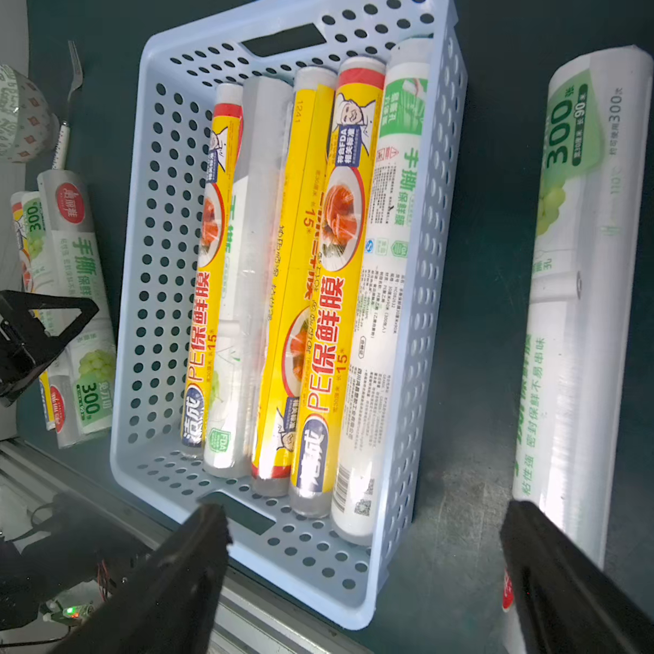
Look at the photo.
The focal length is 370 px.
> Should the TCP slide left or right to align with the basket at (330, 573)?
Left
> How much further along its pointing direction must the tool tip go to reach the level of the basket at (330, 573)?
7.7 centimetres
